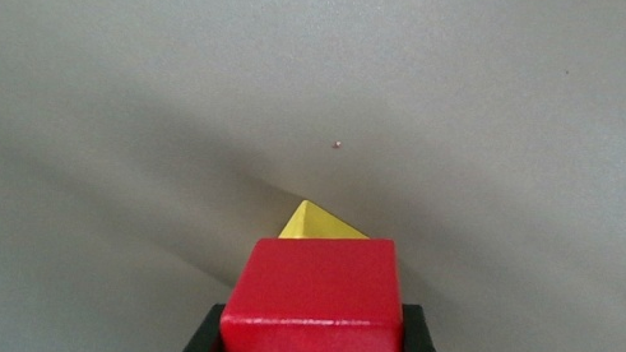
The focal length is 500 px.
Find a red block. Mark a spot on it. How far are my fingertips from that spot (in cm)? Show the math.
Where the fingertips would meet: at (315, 331), depth ≈ 16.4 cm
Red block: at (313, 314), depth ≈ 13.6 cm
Ahead = object depth - fingertip depth = 13.6 - 16.4 = -2.8 cm
Right of the fingertips ≈ 0.1 cm
Down from the fingertips ≈ -1.6 cm
Straight-line distance = √(ahead² + right² + down²) = √((-2.8)² + 0.1² + (-1.6)²) = 3.2 cm
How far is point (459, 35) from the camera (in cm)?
23.0
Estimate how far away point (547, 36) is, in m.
0.231
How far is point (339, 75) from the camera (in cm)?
23.1
